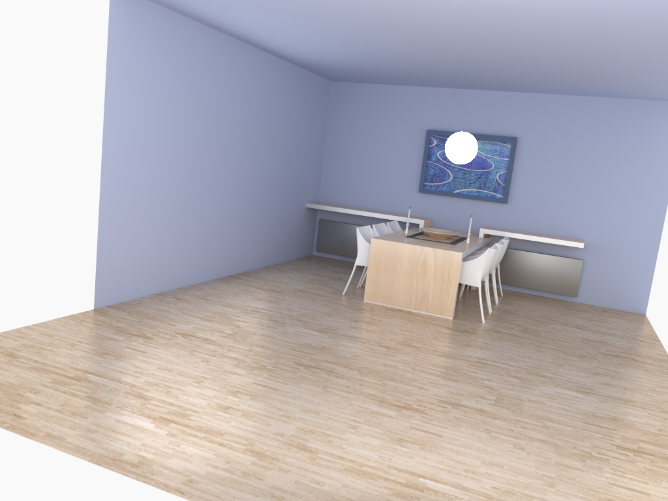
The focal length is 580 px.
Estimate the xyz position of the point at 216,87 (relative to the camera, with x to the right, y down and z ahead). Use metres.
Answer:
(-1.25, -1.73, 6.15)

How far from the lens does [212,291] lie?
241 inches

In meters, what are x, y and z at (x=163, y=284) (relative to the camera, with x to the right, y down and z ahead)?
(-1.73, 0.34, 5.86)

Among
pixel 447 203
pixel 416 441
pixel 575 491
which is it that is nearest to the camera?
pixel 575 491

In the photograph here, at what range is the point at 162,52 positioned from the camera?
5.31 meters

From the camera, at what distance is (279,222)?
26.2 ft

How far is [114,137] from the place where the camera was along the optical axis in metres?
4.93

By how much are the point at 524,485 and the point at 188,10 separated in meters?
4.68

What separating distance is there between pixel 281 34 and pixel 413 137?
3.12 metres

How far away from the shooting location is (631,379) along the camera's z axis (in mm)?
4773

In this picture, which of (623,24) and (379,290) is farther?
(379,290)

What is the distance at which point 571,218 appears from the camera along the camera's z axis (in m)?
7.72

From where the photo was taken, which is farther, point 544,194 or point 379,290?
point 544,194

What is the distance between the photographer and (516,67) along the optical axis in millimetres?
6153

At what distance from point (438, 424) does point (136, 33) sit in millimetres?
4011

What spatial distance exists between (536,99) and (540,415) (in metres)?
5.19

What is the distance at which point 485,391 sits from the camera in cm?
413

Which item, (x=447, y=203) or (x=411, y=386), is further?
(x=447, y=203)

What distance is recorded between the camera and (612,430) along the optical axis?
3706mm

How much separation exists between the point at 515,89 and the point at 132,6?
4.94 metres

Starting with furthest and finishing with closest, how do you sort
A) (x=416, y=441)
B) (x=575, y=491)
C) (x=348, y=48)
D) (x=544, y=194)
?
(x=544, y=194), (x=348, y=48), (x=416, y=441), (x=575, y=491)

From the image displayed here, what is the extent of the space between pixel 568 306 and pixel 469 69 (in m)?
3.28

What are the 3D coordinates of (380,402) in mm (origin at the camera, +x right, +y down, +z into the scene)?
(302, 981, 3743)
